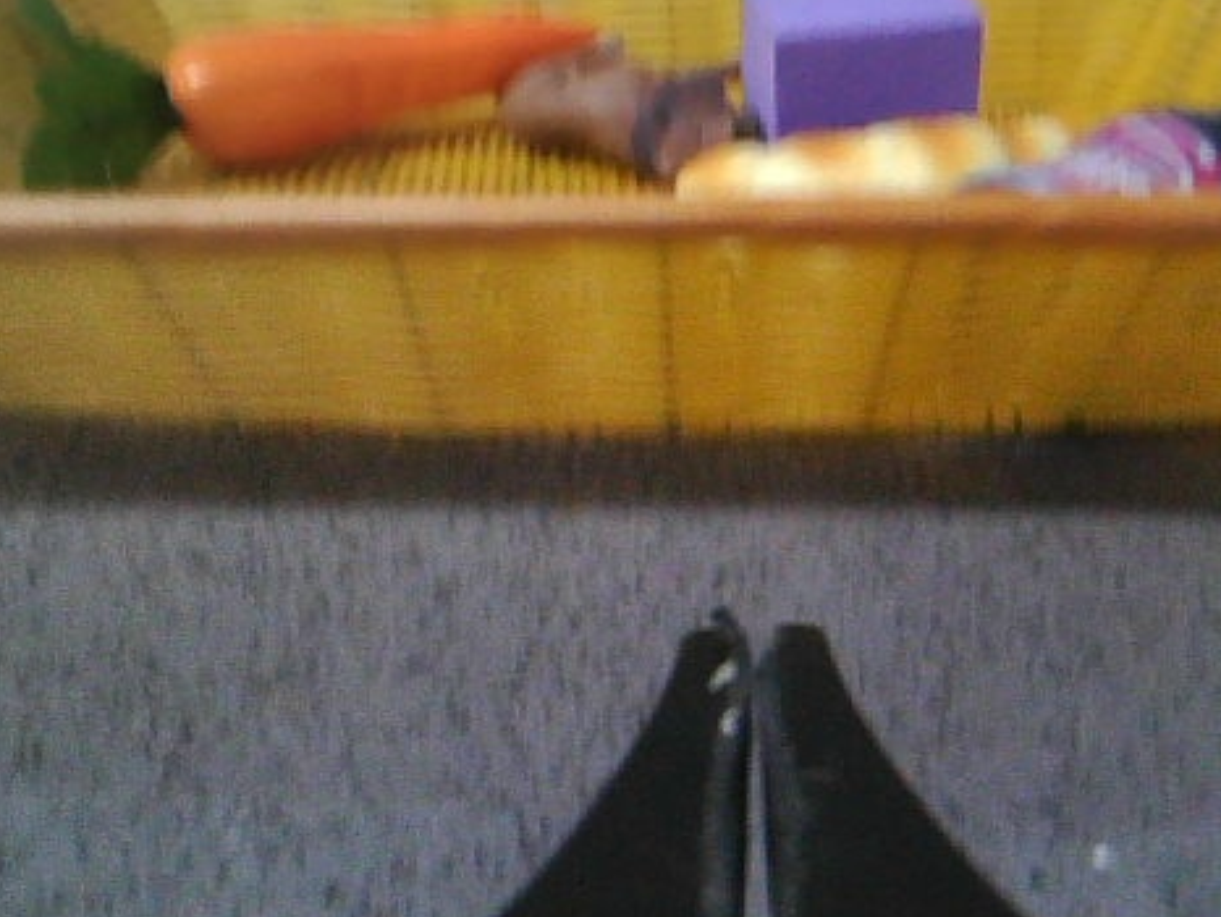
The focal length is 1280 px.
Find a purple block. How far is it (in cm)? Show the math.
Location: (876, 40)
Edge pixels: (744, 54), (981, 31)
Apparent span = √((981 - 744)² + (54 - 31)²) = 238 px
True span ≈ 6.8 cm
Depth = focal length · true span / apparent span = 1280 · 6.8 / 238 = 36.6 cm
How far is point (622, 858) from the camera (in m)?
0.077
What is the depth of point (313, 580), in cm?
23.2
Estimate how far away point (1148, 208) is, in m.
0.205
